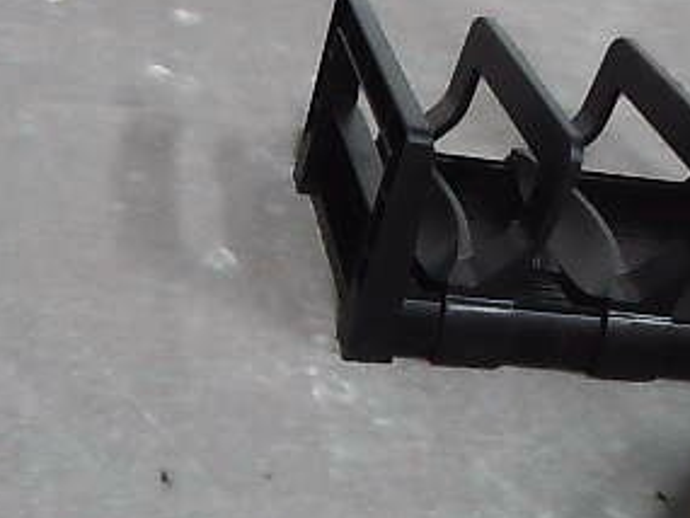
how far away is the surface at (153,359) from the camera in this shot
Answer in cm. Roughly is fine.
33 cm
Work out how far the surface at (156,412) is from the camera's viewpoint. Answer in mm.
306 mm
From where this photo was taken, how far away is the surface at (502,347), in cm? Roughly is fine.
36 cm
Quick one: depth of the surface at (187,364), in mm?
327 mm
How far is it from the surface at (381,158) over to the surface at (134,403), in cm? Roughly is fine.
12 cm
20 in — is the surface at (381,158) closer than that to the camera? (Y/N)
Y
